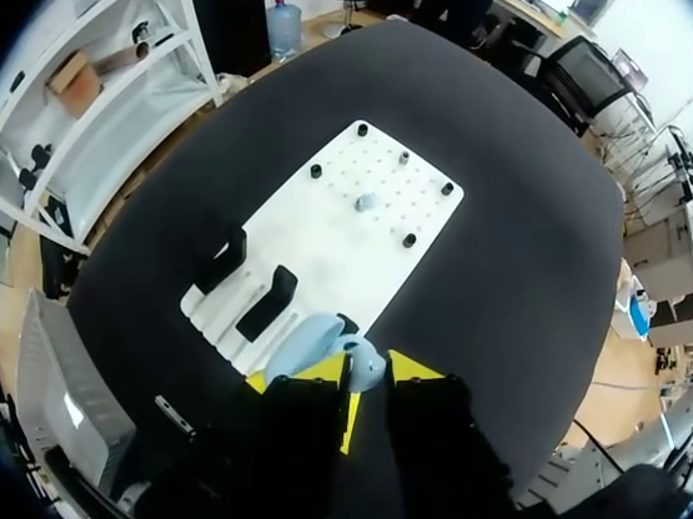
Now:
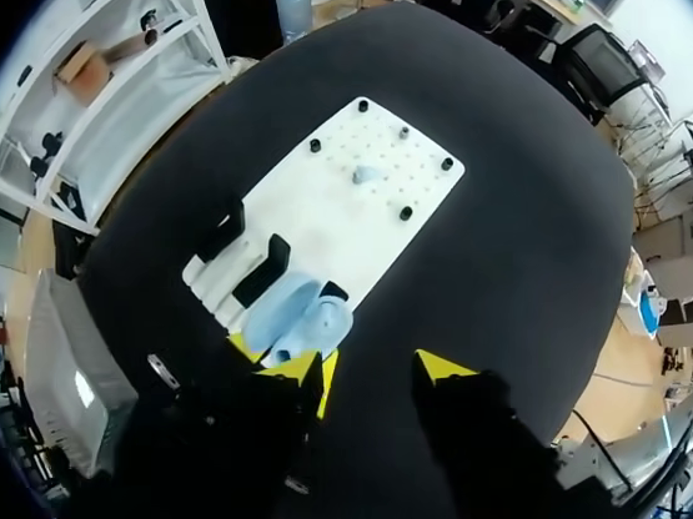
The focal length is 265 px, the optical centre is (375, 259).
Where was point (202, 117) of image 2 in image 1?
[197, 139]
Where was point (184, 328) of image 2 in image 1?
[185, 360]
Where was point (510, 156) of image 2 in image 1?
[505, 178]
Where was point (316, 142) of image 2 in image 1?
[317, 168]
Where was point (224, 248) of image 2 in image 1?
[224, 279]
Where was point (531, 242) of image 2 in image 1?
[529, 262]
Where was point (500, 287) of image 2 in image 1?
[501, 308]
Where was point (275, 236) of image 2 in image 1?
[280, 267]
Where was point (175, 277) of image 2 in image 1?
[173, 307]
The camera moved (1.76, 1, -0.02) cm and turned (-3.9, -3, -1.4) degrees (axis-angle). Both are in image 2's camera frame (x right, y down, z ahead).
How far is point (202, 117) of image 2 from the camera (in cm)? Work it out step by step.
In image 1: (197, 139)
Lens distortion: too large to triangulate
Depth by eye ≈ 26.4 cm
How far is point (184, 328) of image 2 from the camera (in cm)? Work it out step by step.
In image 1: (185, 360)
Lens distortion: too large to triangulate
Depth by eye ≈ 21.3 cm
